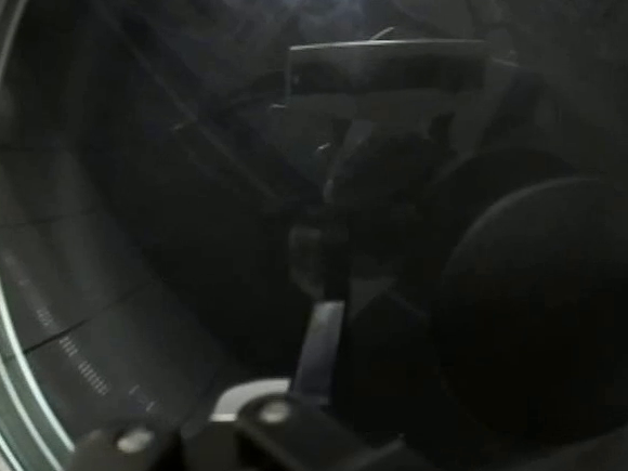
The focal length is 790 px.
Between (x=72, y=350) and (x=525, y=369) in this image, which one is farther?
(x=72, y=350)

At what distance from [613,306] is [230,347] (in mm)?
143

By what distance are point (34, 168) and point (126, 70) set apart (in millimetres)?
37

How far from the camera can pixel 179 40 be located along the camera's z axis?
232 mm

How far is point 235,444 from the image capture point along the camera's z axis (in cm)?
11.3

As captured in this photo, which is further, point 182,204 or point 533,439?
point 182,204

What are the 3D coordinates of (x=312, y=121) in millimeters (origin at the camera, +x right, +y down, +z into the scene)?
(0, -35, 243)

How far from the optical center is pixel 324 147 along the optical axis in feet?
0.802

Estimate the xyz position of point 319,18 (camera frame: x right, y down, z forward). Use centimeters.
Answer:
(0.2, -6.4, 23.6)

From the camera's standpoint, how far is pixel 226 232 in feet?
0.823

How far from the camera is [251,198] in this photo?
24.8cm

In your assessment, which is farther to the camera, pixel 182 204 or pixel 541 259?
pixel 182 204

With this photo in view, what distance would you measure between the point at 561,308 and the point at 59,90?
14.6 cm

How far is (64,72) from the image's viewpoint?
8.67 inches

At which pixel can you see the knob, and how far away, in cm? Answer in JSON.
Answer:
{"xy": [568, 292], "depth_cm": 14.8}

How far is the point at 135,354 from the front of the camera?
0.251m

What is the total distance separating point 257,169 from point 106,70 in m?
0.050

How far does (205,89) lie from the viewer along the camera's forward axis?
0.239m
